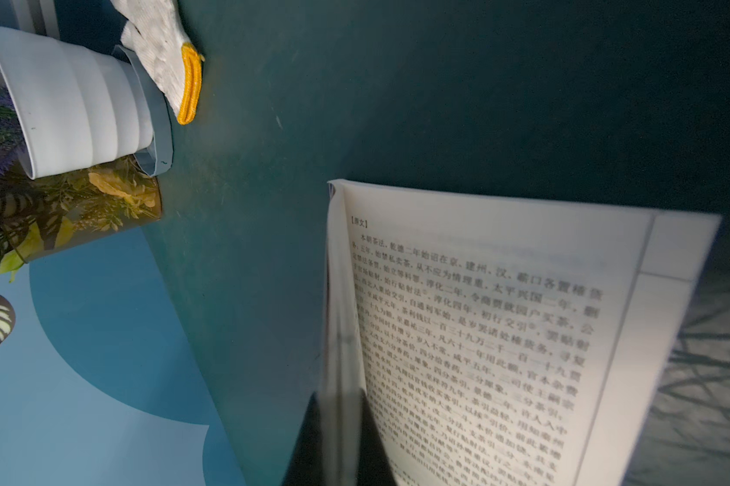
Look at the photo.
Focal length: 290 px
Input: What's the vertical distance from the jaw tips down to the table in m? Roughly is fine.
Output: 0.07
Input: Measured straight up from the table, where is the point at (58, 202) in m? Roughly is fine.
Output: 0.11
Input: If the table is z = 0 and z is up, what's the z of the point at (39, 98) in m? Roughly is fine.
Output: 0.10
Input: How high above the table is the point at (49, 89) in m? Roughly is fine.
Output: 0.09
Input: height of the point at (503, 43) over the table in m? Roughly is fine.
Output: 0.00
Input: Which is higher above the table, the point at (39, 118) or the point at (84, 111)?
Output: point at (39, 118)
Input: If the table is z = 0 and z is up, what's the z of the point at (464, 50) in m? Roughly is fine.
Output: 0.00
